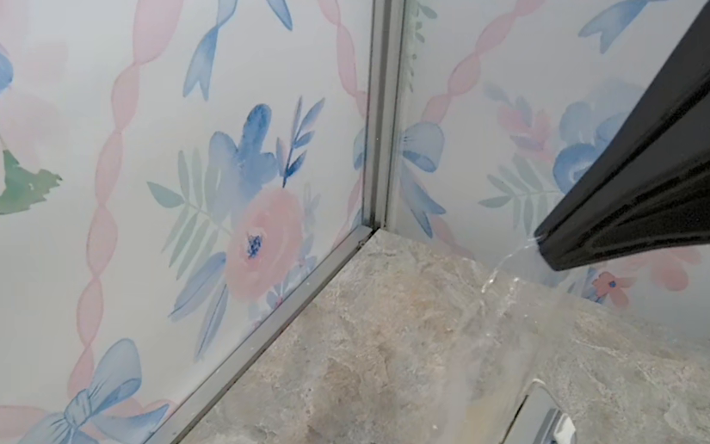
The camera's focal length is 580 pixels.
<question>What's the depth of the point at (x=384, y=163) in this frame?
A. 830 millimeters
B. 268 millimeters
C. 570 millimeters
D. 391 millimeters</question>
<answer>A. 830 millimeters</answer>
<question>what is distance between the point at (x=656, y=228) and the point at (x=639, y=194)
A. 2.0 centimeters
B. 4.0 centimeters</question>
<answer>A. 2.0 centimeters</answer>
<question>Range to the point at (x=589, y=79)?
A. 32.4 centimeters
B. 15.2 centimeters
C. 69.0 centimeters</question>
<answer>C. 69.0 centimeters</answer>
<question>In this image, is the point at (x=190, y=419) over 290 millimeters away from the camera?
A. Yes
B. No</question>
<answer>A. Yes</answer>
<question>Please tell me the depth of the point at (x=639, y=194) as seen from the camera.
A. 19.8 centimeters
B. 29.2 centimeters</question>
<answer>A. 19.8 centimeters</answer>
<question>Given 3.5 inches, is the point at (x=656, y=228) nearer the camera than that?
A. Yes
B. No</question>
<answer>B. No</answer>
